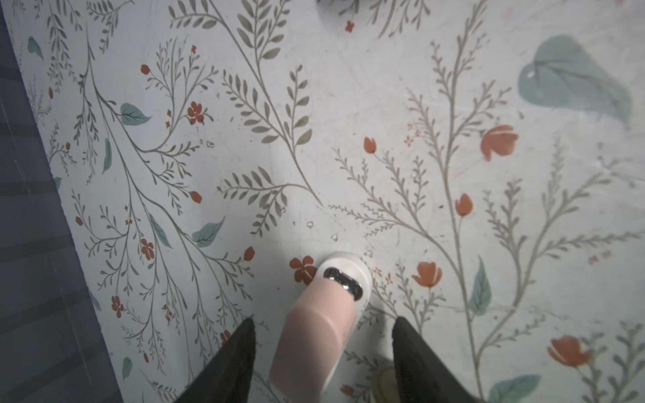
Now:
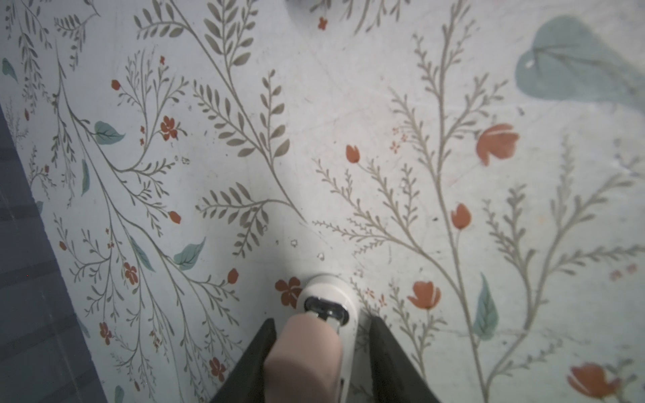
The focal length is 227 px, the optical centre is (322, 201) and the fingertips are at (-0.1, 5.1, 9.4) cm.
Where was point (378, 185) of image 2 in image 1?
[391, 174]
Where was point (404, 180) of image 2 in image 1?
[415, 171]
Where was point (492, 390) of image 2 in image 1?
[483, 360]
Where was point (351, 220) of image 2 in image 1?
[365, 205]
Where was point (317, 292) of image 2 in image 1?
[337, 265]
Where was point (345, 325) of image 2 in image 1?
[357, 299]
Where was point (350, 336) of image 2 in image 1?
[359, 308]
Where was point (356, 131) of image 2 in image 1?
[374, 125]
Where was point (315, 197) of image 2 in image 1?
[332, 183]
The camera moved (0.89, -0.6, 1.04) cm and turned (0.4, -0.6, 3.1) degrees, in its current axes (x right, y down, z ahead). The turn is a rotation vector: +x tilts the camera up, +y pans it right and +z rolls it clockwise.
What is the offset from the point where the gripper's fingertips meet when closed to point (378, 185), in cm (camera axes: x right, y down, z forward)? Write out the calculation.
Match in image 1: (391, 174)
Lens distortion: small
With the camera's turn undone = (391, 174) rotated by (-0.4, 0.6, -3.1) degrees = (392, 172)
Parallax in x = 392 − 378 = 14 px
Pixels from centre = 392 − 322 = 70 px
Depth = (focal length × move right − pixels from centre × move ahead) ÷ parallax = (227 × 0.89 − 70 × 1.04) ÷ 14 = (202.03 − 72.8) ÷ 14 = 129.23 ÷ 14 = 9.2 cm
Right of the camera = (x − centre x) × depth ÷ focal length = (378 − 322) × 9.2 ÷ 227 = 2.3 cm
Down from the camera = (y − centre y) × depth ÷ focal length = (185 − 201) × 9.2 ÷ 227 = -0.6 cm
Offset = (right, down, depth) − fingertips = (2.3, -0.6, 9.2) − (-0.1, 5.1, 9.4) = (2.4, -5.7, -0.2) cm
Would closing now pinch that exact spot? no
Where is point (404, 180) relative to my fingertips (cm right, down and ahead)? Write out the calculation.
Match in image 1: (415, 171)
Lens distortion: small, but non-square pixels can throw off triangulation
Depth ≈ 8.5 cm
Right of the camera = (x − centre x) × depth ÷ focal length = (404 − 322) × 8.5 ÷ 227 = 3.1 cm
Down from the camera = (y − centre y) × depth ÷ focal length = (180 − 201) × 8.5 ÷ 227 = -0.8 cm
Offset = (right, down, depth) − fingertips = (3.1, -0.8, 8.5) − (-0.1, 5.1, 9.4) = (3.2, -5.9, -0.9) cm
Would closing now pinch that exact spot? no
